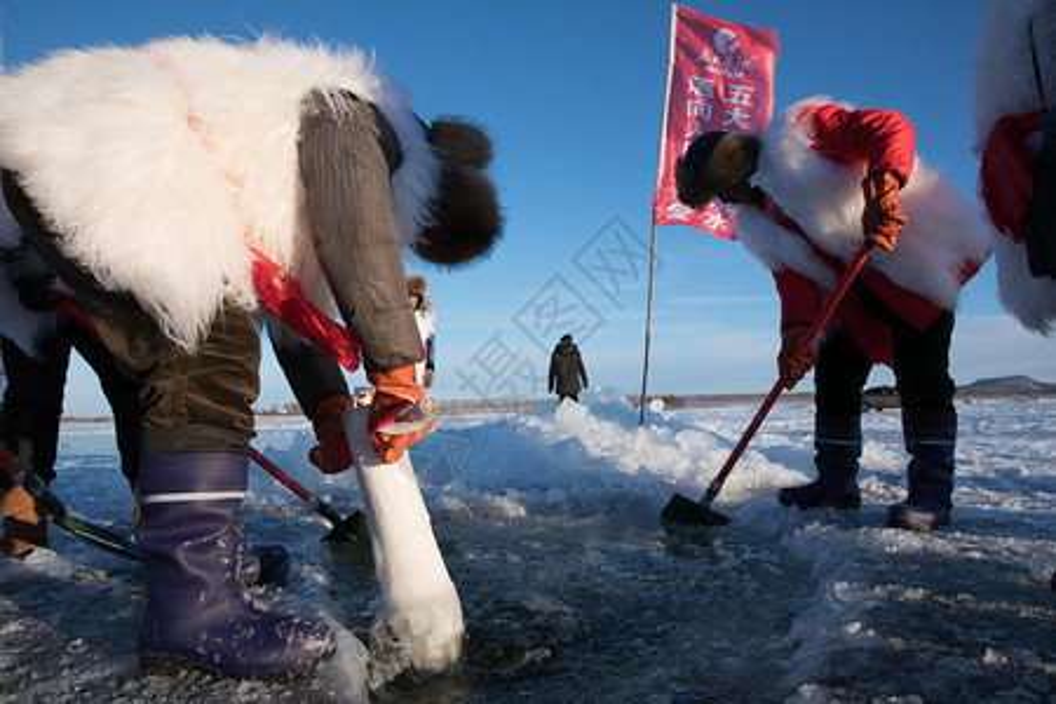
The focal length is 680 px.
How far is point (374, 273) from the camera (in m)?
1.10
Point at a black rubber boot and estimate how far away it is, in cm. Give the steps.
Location: (928, 470)
Endpoints: (921, 531), (935, 411)
Apparent size = sqrt((935 - 921)^2 + (531 - 411)^2) = 121 px
Actual size ≈ 31.8 cm
Depth = focal length * actual size / apparent size = 680 * 31.8 / 121 = 178.7 cm
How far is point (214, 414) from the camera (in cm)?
111.5
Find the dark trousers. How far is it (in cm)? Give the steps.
Location: (909, 364)
Endpoints: (815, 376), (949, 355)
Apparent size = sqrt((949 - 815)^2 + (376 - 355)^2) = 136 px
Actual size ≈ 37.1 cm
Depth = focal length * actual size / apparent size = 680 * 37.1 / 136 = 185.5 cm
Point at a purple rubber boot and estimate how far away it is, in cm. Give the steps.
Location: (210, 578)
Endpoints: (158, 458), (252, 677)
Apparent size = sqrt((252 - 158)^2 + (677 - 458)^2) = 238 px
Actual size ≈ 37.0 cm
Depth = focal length * actual size / apparent size = 680 * 37.0 / 238 = 105.7 cm
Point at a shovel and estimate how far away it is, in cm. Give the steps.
Location: (705, 505)
Endpoints: (686, 522), (871, 245)
Apparent size = sqrt((871 - 686)^2 + (522 - 245)^2) = 333 px
Actual size ≈ 102.7 cm
Depth = focal length * actual size / apparent size = 680 * 102.7 / 333 = 209.7 cm
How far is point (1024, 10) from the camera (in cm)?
126.7
